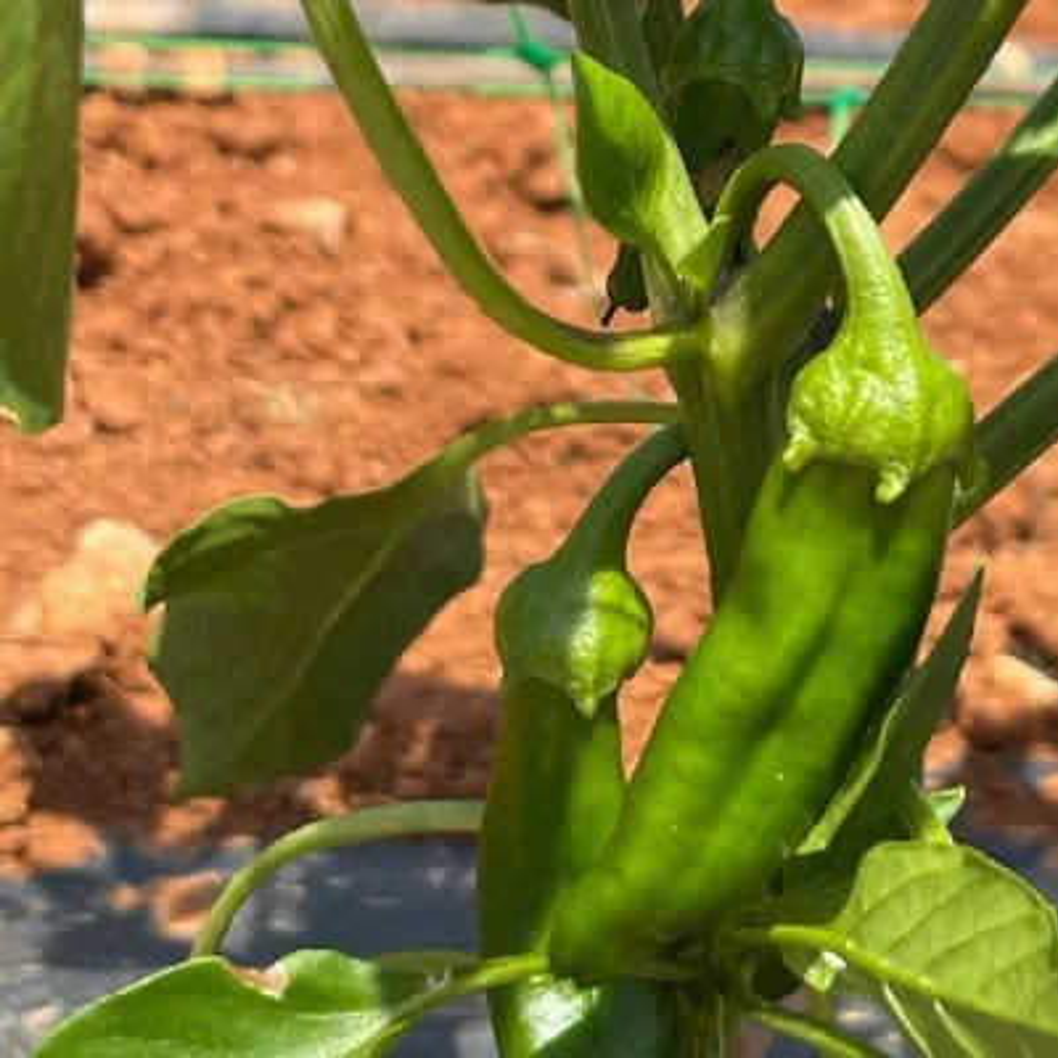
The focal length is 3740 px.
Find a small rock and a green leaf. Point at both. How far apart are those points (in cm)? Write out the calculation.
Small rock: at (1009, 704), depth ≈ 89.6 cm
Green leaf: at (305, 617), depth ≈ 58.3 cm
Gap in the image plane ≈ 13.1 cm
Depth gap = 89.6 - 58.3 = 31.3 cm
Distance = √(gap in the image plane² + depth gap²) = √(13.1² + 31.3²) = 33.9 cm
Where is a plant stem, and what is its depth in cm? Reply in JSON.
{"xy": [331, 839], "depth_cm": 56.2}
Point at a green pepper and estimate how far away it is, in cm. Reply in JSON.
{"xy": [786, 614], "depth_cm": 46.6}
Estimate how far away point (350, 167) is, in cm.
116.1
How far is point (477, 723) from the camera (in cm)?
85.5
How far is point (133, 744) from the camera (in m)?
0.825
